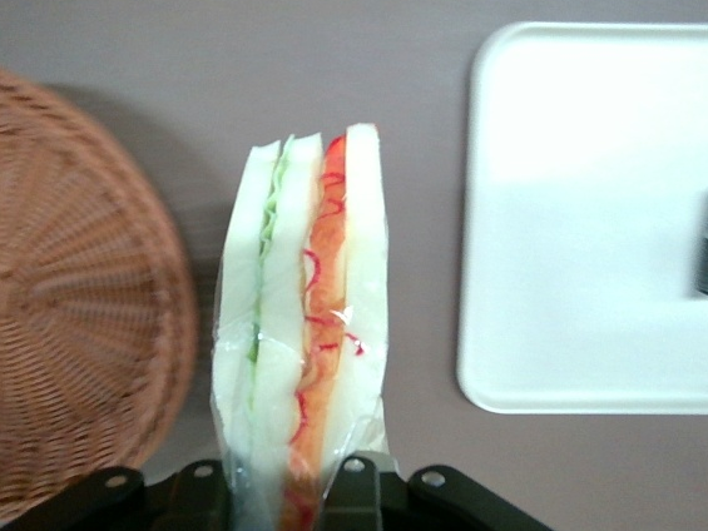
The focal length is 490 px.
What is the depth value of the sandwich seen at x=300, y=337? It's 128 mm away.
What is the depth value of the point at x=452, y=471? It's 111 mm away.
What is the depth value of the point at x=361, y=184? It's 153 mm away.
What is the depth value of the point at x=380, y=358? It's 131 mm away.
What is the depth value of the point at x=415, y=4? It's 305 mm away.
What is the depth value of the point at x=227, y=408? It's 123 mm away.
